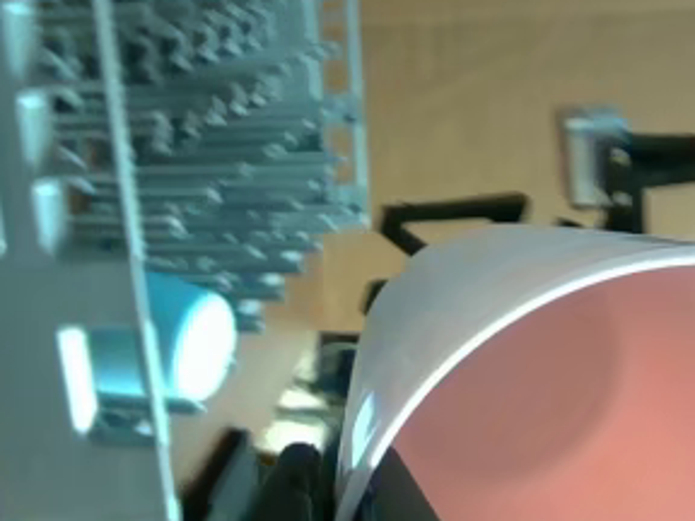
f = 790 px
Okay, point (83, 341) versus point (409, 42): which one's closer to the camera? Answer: Point (83, 341).
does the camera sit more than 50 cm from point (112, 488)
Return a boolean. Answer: False
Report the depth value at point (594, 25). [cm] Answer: 87.1 cm.
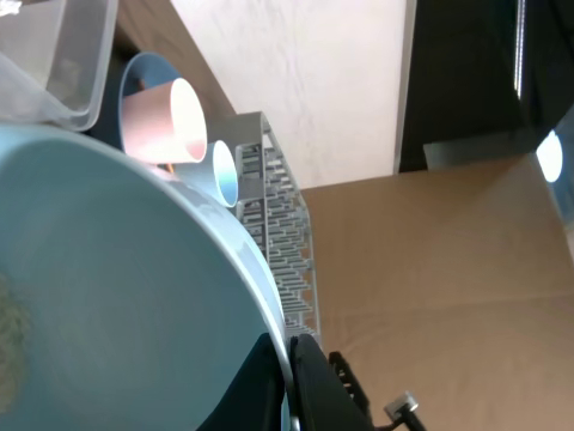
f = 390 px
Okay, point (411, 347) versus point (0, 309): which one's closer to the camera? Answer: Point (0, 309).
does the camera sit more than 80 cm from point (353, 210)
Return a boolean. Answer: True
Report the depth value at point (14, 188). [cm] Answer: 9.7 cm.
